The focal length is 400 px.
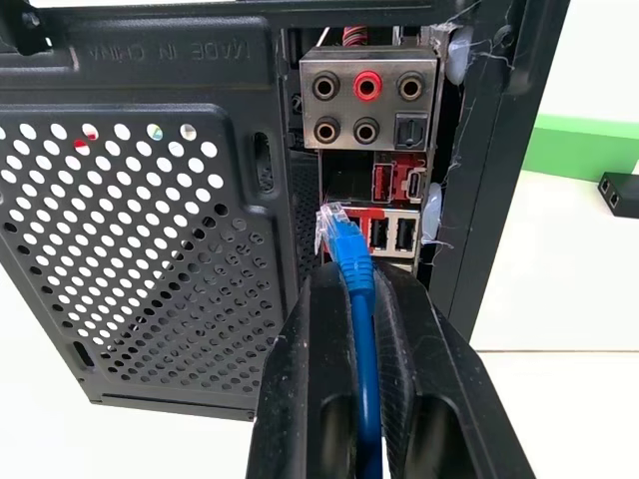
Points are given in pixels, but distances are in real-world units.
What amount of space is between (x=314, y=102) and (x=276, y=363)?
75mm

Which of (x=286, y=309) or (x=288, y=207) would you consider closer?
(x=288, y=207)

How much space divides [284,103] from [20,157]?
0.091m

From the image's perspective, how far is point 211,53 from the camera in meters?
0.105

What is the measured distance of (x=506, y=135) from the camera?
0.367ft

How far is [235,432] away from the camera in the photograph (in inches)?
8.01

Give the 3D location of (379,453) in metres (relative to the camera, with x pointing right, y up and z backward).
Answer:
(0.011, -0.036, -0.067)

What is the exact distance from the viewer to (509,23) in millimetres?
94

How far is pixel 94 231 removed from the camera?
0.145 m

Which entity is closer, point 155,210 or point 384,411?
point 384,411

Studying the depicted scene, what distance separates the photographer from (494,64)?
3.95 inches

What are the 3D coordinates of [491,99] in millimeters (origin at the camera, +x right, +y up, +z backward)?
(48, 38, -105)

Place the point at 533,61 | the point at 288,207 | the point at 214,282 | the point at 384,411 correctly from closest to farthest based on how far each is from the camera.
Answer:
1. the point at 384,411
2. the point at 533,61
3. the point at 288,207
4. the point at 214,282

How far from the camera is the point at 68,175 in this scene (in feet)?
0.430

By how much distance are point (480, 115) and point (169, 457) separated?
8.05 inches

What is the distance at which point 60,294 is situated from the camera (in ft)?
0.550

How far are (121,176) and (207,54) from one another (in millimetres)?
51

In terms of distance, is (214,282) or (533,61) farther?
(214,282)

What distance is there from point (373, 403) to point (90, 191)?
11.8 centimetres

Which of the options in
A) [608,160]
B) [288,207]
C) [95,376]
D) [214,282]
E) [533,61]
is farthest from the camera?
[608,160]

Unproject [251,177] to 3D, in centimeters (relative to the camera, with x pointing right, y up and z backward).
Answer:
(-2.0, 2.0, -12.6)

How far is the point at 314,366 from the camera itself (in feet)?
0.201

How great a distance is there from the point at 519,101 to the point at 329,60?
0.173 ft
